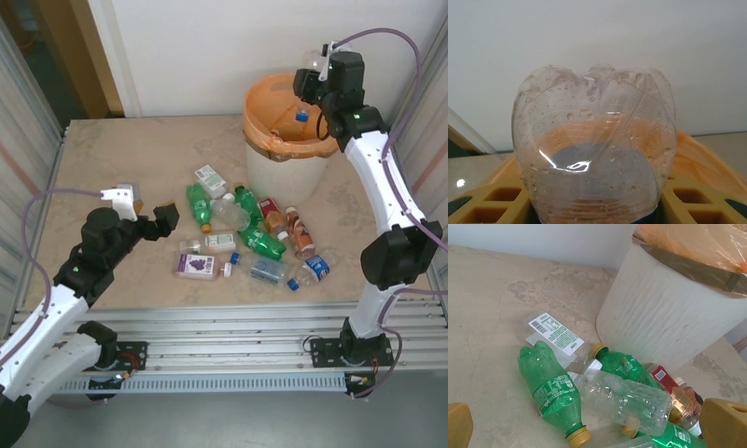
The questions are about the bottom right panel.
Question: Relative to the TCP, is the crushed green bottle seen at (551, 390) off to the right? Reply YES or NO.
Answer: NO

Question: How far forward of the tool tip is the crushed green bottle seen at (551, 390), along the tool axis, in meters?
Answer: about 0.169 m

